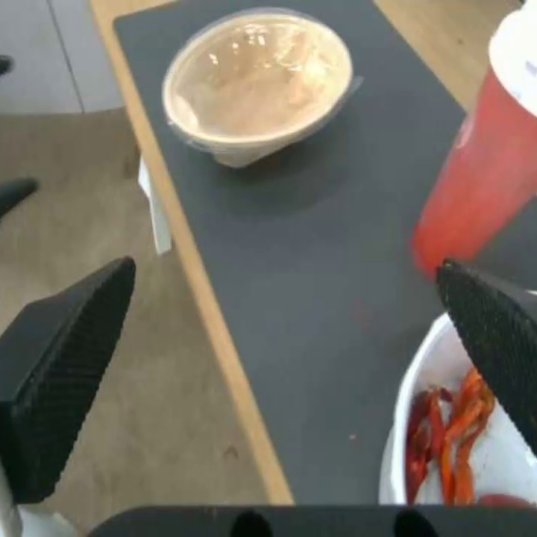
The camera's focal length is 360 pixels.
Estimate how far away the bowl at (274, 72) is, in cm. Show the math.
Real span ≈ 21.6 cm
Opposite edges: (169, 122), (342, 41)
Apparent span = √((342 − 169)² + (122 − 41)²) = 191 px
Distance = focal length × real span ÷ apparent span = 360 × 21.6 ÷ 191 = 40.7 cm
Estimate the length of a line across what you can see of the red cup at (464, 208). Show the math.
Real span ≈ 16.4 cm
Opposite edges: (422, 269), (531, 114)
Apparent span = √((531 − 422)² + (269 − 114)²) = 189 px
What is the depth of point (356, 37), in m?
0.544
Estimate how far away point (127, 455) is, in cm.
101.9
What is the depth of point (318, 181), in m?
0.425
